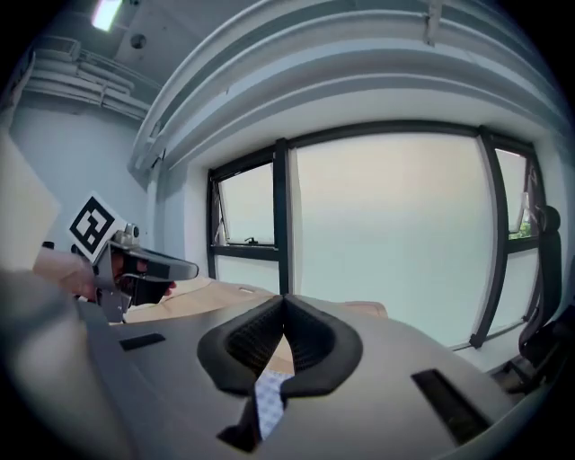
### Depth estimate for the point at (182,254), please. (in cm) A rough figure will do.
Estimated at 116 cm.

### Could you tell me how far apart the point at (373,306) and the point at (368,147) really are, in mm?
It comes to 995 mm.

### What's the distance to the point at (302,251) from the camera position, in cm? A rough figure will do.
That's 102 cm.

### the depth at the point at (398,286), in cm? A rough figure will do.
The depth is 72 cm.

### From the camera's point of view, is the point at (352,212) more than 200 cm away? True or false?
False

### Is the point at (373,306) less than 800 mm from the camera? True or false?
True

